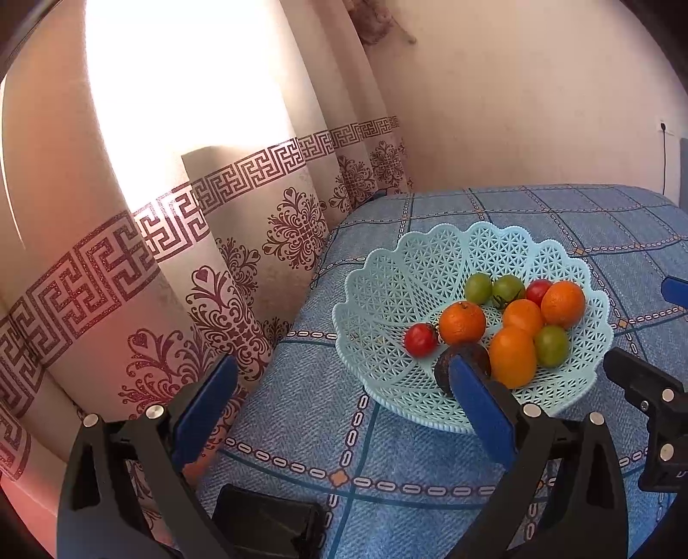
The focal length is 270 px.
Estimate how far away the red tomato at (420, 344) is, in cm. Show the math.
Actual size ≈ 2.7 cm
Edge pixels: (419, 323), (422, 358)
Size in the image = √((422 − 419)² + (358 − 323)²) = 35 px
Depth = focal length × actual size ÷ size in the image = 270 × 2.7 ÷ 35 = 20.8 cm
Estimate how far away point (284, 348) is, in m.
0.249
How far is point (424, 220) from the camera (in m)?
0.392
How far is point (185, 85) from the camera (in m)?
0.241
